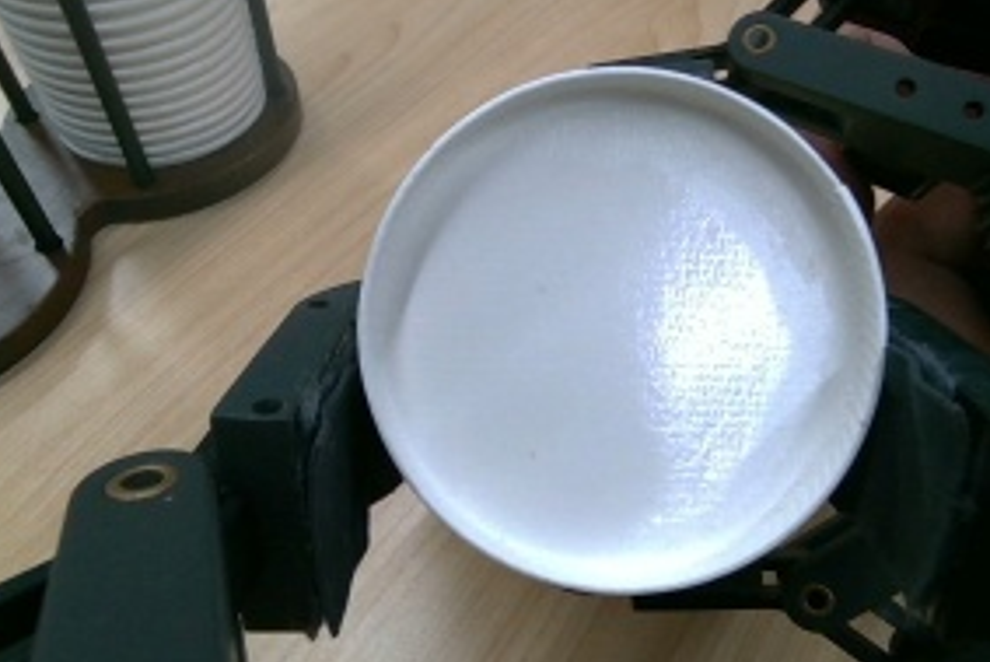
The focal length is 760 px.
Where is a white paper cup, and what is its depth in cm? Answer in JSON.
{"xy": [620, 320], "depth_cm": 8.6}
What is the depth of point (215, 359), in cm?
22.8
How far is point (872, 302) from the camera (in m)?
0.082
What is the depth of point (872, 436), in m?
0.086
